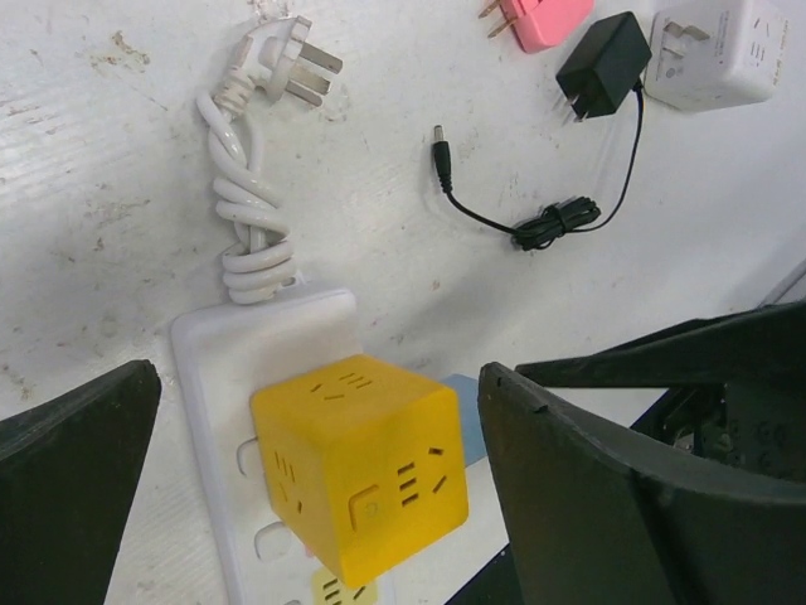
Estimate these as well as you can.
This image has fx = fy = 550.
If you cut out the white adapter near 717,44 and the yellow cube adapter near 358,422 and pasted them in a row keeping their left-to-right order, which would be leftmost, the yellow cube adapter near 358,422 or the white adapter near 717,44?

the yellow cube adapter

Suppose a gust pushed the yellow cube adapter near 358,422 rightward in the camera's view. Would that bring it nearer to the white adapter near 717,44 side to side?

yes

Treating the image as a 2D array with row 0 at the bottom, is the yellow cube adapter near 358,422 in a higher-numbered row than the white adapter near 717,44?

no

If this photo were flipped upside down, would the white adapter near 717,44 appear below the yellow cube adapter near 358,422?

yes

